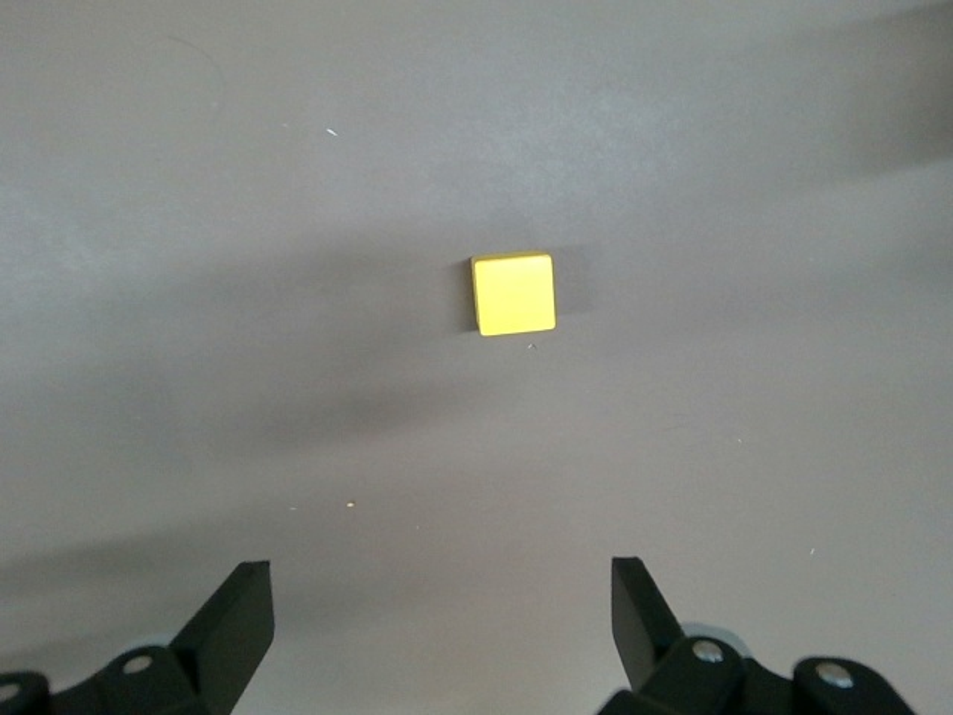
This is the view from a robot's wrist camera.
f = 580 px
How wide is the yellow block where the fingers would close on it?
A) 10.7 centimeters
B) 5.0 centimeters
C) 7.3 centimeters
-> B) 5.0 centimeters
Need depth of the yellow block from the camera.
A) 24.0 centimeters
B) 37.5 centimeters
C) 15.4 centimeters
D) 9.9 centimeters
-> B) 37.5 centimeters
